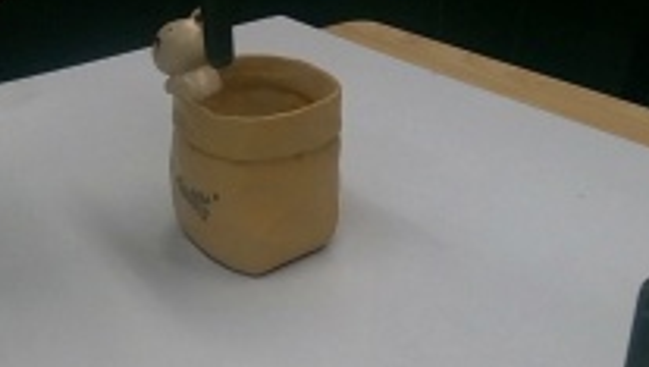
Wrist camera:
**Question:** Can you see whether the cup or the point at column 64, row 167 is farther from the camera? If it isn't there, say 'skip'.
**Answer:** The point at column 64, row 167.

**Question:** Where along the depth axis is the point at column 246, row 64, counting from the camera (m)?
**Answer:** 0.332 metres.

